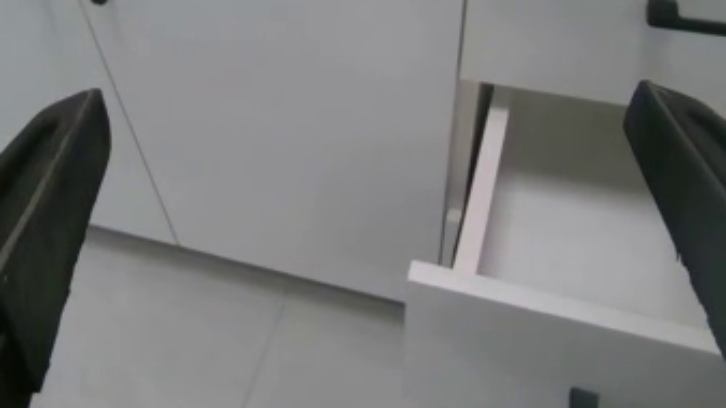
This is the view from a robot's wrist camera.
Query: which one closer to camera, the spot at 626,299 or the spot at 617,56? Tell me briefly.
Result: Should be the spot at 617,56.
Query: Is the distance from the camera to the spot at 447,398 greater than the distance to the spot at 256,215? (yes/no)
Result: No.
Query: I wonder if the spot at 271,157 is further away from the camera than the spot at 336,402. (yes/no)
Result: No.
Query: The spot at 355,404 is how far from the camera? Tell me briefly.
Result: Roughly 99.5 cm.
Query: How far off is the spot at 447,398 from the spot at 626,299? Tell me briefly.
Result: 19.6 cm
